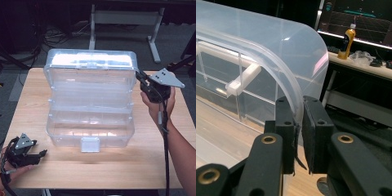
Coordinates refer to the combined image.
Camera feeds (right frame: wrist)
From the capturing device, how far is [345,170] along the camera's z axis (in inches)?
2.37

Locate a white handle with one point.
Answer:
(224,53)

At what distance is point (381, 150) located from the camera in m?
1.623

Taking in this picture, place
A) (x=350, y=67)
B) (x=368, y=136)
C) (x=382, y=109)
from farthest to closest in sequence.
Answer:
(x=368, y=136) > (x=382, y=109) > (x=350, y=67)

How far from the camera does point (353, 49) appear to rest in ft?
4.607

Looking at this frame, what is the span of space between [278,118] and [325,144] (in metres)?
0.024

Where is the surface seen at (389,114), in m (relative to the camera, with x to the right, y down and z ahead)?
(0.796, 0.139, 1.528)

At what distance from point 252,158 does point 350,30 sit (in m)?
1.199

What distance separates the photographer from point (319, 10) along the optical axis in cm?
142.3

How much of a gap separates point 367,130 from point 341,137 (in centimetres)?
196.2

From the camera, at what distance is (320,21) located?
4.632 feet

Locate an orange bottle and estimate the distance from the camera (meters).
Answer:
(349, 40), 1.157 meters

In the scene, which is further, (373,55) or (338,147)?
(373,55)

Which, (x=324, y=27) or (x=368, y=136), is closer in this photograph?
(x=324, y=27)

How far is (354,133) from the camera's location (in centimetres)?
176.9

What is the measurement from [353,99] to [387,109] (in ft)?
0.905

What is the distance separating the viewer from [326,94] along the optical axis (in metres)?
1.647

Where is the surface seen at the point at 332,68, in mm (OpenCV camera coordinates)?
(218, -164, 1022)

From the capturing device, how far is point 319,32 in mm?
1453
